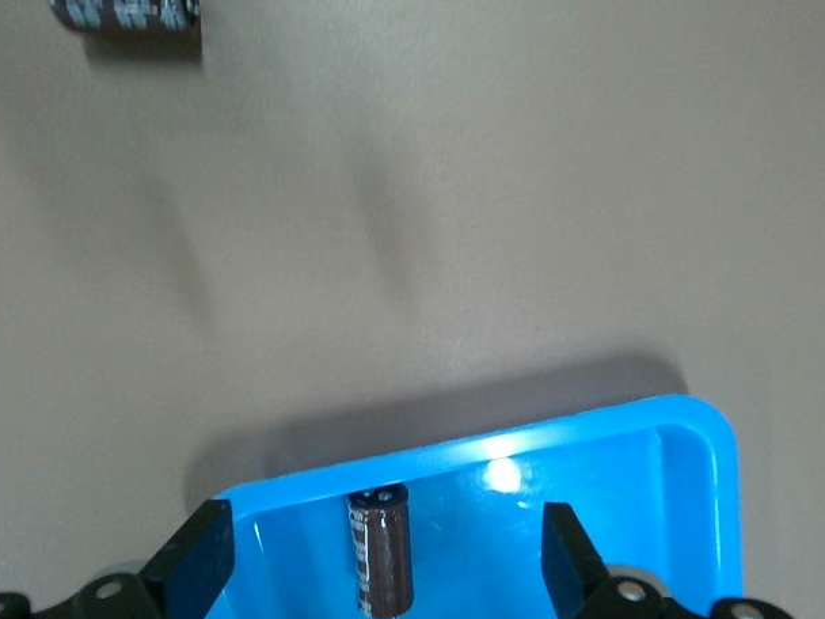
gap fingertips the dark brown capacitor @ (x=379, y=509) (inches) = 3
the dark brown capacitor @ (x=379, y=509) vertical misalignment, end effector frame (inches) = down 1
